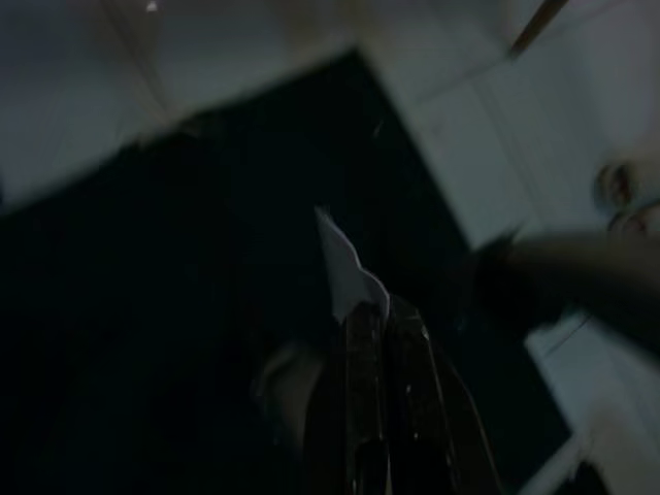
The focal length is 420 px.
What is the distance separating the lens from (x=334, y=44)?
2.690 feet

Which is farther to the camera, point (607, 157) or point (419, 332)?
point (607, 157)

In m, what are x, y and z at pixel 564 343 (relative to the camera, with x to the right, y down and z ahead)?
(0.485, 0.198, 0.876)

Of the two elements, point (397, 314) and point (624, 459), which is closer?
point (397, 314)

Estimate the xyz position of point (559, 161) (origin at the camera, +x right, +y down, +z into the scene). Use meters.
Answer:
(0.506, -0.196, 0.933)

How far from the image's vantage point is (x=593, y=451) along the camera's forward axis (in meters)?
0.871

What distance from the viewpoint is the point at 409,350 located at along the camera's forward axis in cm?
8.0

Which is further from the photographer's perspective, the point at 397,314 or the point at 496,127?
the point at 496,127

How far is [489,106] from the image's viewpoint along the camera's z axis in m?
0.895

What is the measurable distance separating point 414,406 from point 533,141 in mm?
985

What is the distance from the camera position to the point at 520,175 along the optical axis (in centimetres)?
89.7

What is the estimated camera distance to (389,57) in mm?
845

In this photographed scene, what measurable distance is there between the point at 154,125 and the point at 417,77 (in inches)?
20.30

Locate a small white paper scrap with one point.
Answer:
[345,270]

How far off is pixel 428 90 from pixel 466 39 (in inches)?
6.32

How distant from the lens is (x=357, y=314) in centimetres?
9.3

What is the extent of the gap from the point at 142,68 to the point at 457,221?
63.0 centimetres

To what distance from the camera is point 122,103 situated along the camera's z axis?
0.677m
